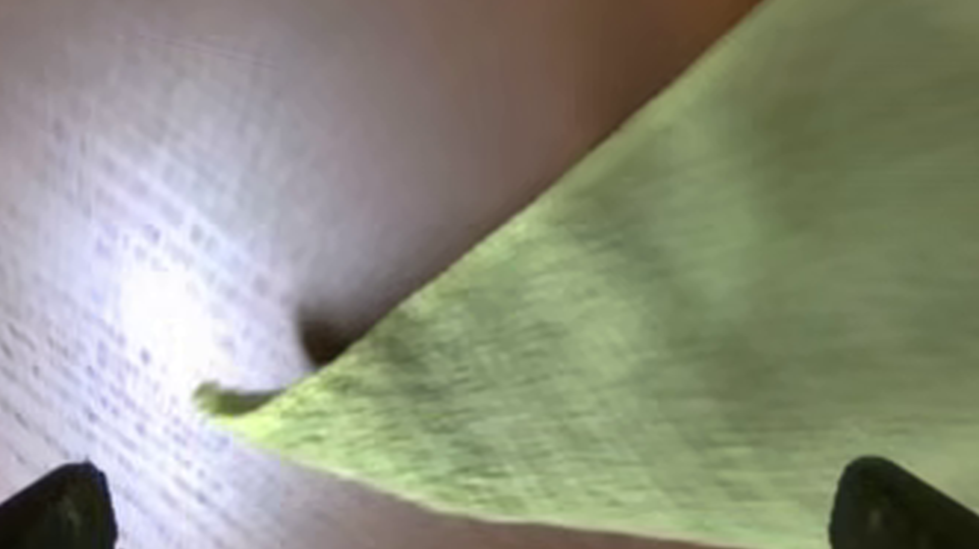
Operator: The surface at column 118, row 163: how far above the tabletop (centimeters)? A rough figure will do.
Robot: 0 centimeters.
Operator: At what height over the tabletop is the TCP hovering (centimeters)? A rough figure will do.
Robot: 8 centimeters.
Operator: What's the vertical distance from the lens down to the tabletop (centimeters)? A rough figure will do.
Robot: 17 centimeters.
